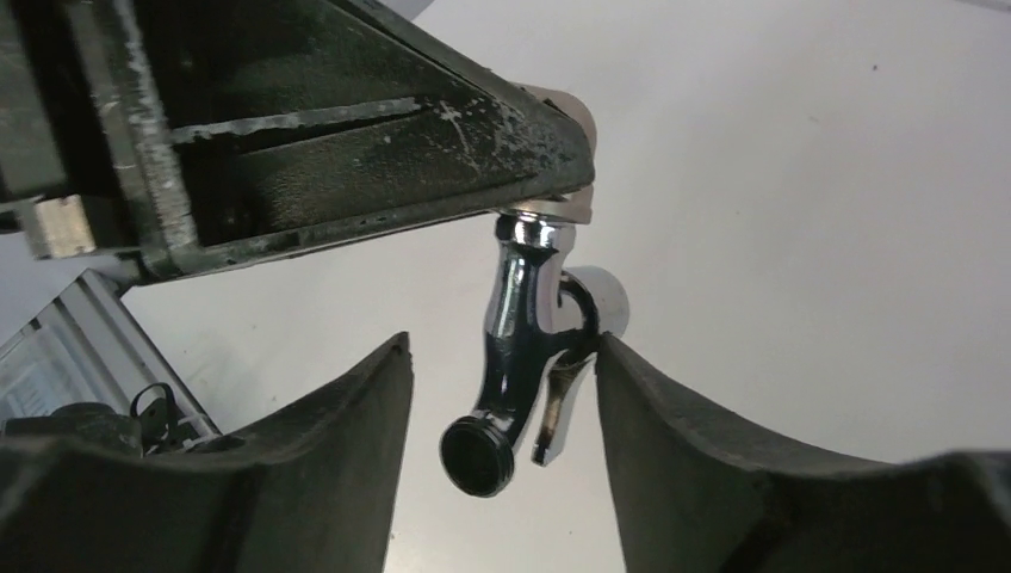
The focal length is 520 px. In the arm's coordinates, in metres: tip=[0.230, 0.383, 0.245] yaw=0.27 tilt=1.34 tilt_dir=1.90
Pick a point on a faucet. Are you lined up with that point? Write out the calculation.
Faucet: at (556, 305)
Spot straight below the gripper: (504, 344)
Gap right in the image: about 0.018 m
Gap up in the image: about 0.003 m
Image right, in the arm's axes = (cos(yaw), sin(yaw)) = (cos(0.27), sin(0.27)) = (0.964, 0.267)
Image up, in the arm's axes = (-sin(yaw), cos(yaw)) = (-0.267, 0.964)
Move = gap right * image right + gap up * image up = 0.018 * (0.964, 0.267) + 0.003 * (-0.267, 0.964) = (0.017, 0.008) m
Goal = tip + move = (0.230, 0.383) + (0.017, 0.008) = (0.247, 0.391) m
Distance to move = sqrt(0.017^2 + 0.008^2) = 0.019 m
Lined up (within 0.02 m)? 0.019 < 0.02, so yes
